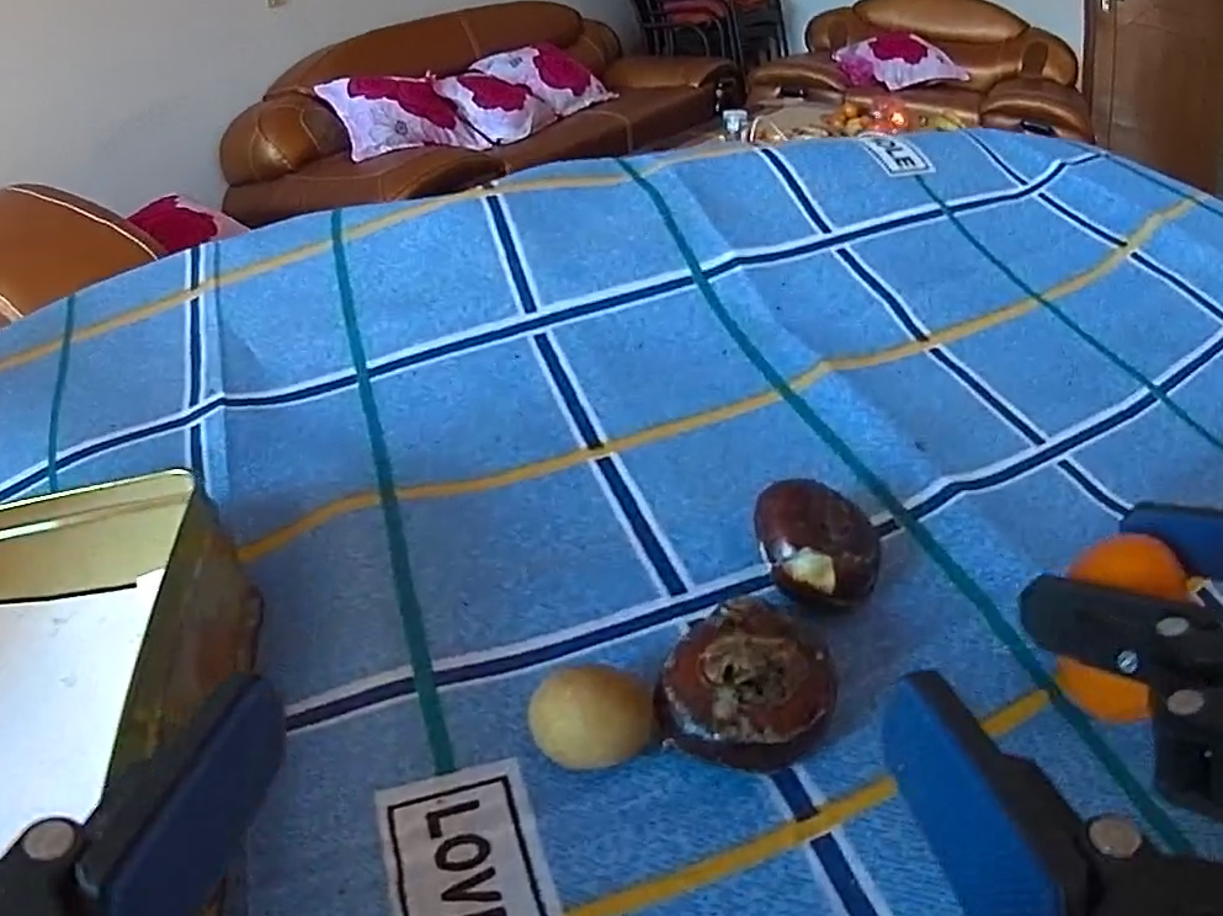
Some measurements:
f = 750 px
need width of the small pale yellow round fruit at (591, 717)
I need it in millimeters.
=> 30 mm
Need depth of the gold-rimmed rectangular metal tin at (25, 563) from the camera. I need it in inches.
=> 8.8 in
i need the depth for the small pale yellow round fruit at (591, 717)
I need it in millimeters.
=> 165 mm
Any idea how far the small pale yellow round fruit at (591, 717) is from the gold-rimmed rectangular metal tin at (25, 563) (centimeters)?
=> 21.9 cm
